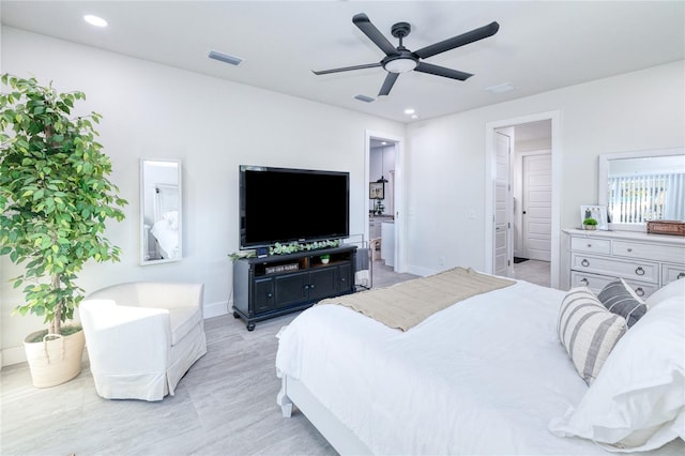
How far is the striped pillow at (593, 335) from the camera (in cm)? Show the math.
Opposite edges: (560, 304), (613, 348)
Real size ≈ 26.1 cm
Size in pixels = sqrt((613 - 560)^2 + (348 - 304)^2) = 69 px
Focal length ≈ 320 px
Distance from the camera = focal length * real size / size in pixels = 320 * 26.1 / 69 = 121.0 cm
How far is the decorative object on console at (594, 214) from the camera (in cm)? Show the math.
Opposite edges: (580, 218), (608, 218)
Real size ≈ 30.8 cm
Size in pixels = 608 - 580 = 28 px
Distance from the camera = focal length * real size / size in pixels = 320 * 30.8 / 28 = 352.0 cm
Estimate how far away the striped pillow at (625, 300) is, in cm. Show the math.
Opposite edges: (605, 285), (639, 319)
Real size ≈ 21.8 cm
Size in pixels = sqrt((639 - 605)^2 + (319 - 285)^2) = 48 px
Distance from the camera = focal length * real size / size in pixels = 320 * 21.8 / 48 = 145.3 cm
